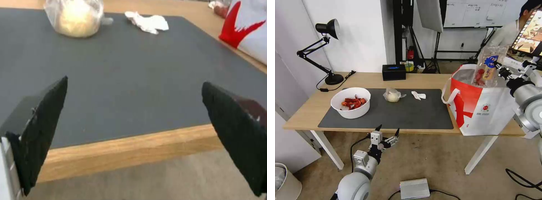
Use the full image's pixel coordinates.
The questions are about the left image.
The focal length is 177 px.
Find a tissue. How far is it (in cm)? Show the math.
Pixel: (148, 22)
Edge pixels: (129, 20), (168, 27)
Size in pixels = √((168 − 129)² + (27 − 20)²) = 40 px
Real size ≈ 10.3 cm
Depth = focal length × real size ÷ size in pixels = 177 × 10.3 ÷ 40 = 45.6 cm
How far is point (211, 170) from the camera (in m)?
1.115
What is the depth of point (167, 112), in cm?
23.8
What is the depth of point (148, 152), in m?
0.200
